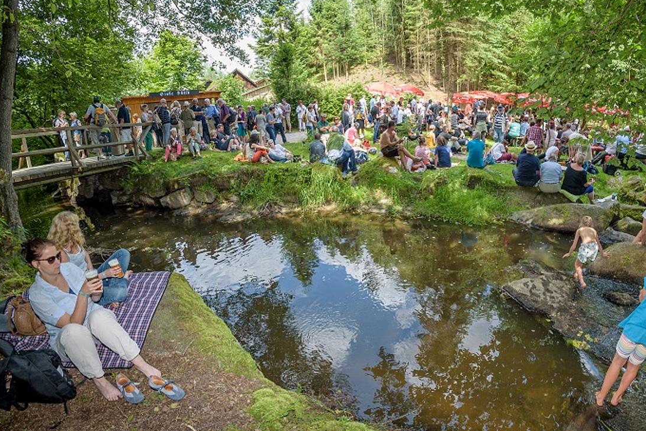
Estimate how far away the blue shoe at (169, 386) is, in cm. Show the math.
Edge pixels: (148, 377), (184, 398)
True span parallel to the image plane ≈ 34.1 cm
Apparent span = √((184 - 148)² + (398 - 377)²) = 42 px
Focal length ≈ 400 px
Depth = focal length × true span / apparent span = 400 × 34.1 / 42 = 324.8 cm
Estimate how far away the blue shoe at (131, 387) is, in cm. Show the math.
Edge pixels: (116, 375), (140, 403)
True span parallel to the image plane ≈ 29.8 cm
Apparent span = √((140 - 116)² + (403 - 375)²) = 37 px
Depth = focal length × true span / apparent span = 400 × 29.8 / 37 = 322.2 cm
